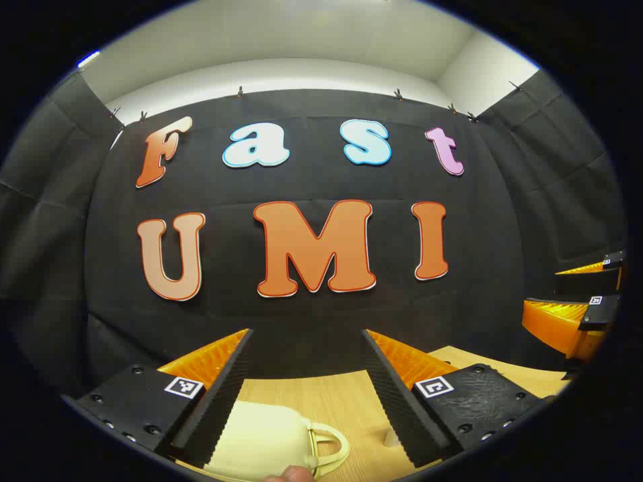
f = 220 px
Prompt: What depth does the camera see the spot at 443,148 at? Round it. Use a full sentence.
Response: The estimated depth of the spot at 443,148 from the camera is 75 cm.

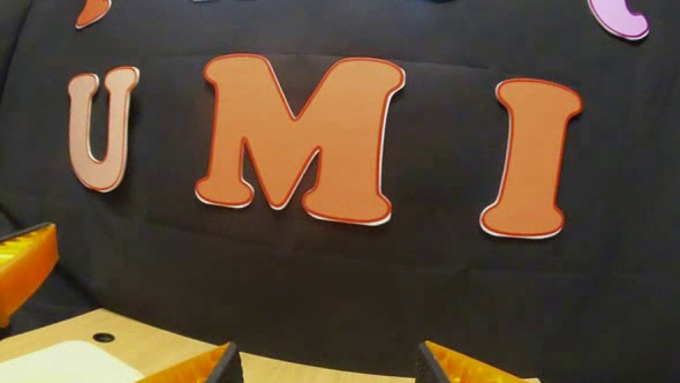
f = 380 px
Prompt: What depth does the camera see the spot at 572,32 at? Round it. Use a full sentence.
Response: The estimated depth of the spot at 572,32 from the camera is 48 cm.

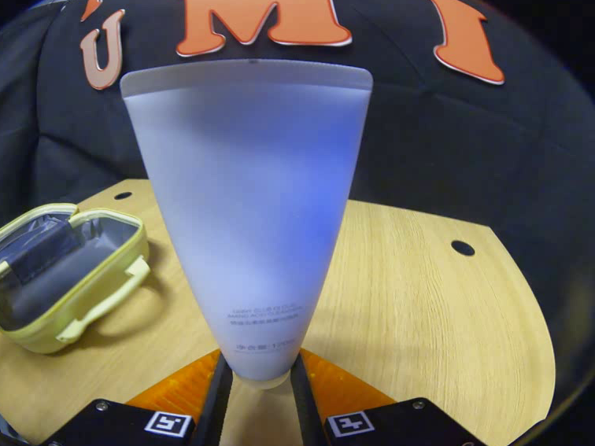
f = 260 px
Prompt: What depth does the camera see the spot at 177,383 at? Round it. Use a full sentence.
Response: The estimated depth of the spot at 177,383 from the camera is 9 cm.

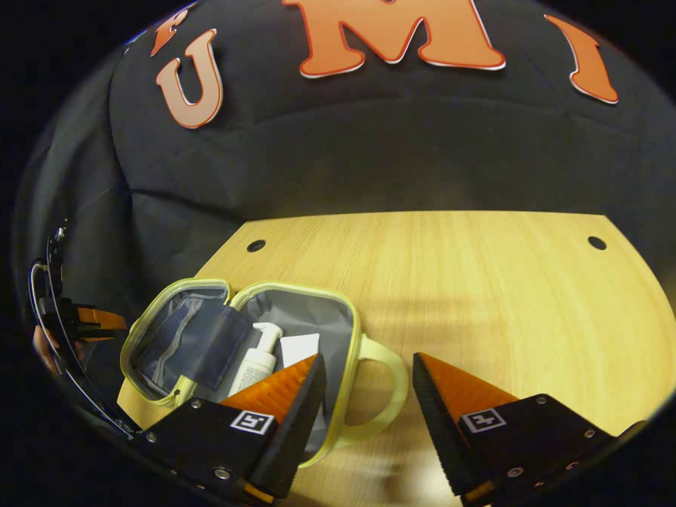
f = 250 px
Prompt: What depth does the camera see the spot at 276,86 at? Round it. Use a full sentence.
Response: The estimated depth of the spot at 276,86 from the camera is 32 cm.

